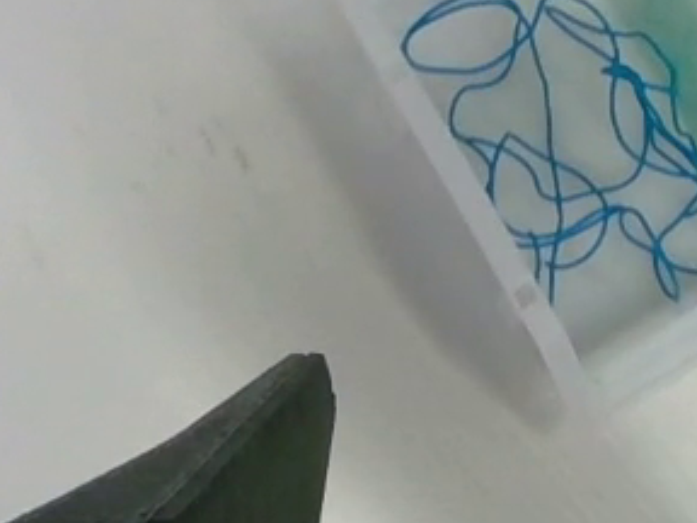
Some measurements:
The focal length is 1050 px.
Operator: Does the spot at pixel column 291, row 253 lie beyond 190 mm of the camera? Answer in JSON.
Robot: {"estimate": true}
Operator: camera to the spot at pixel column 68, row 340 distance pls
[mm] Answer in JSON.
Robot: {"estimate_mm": 440}
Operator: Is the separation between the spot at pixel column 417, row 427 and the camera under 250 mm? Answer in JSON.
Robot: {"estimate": false}
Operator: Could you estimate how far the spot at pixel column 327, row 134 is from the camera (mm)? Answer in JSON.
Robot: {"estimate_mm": 440}
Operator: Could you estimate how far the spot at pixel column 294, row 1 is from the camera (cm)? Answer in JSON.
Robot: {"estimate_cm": 44.8}
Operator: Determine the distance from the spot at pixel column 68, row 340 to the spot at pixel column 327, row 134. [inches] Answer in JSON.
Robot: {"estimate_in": 5.1}
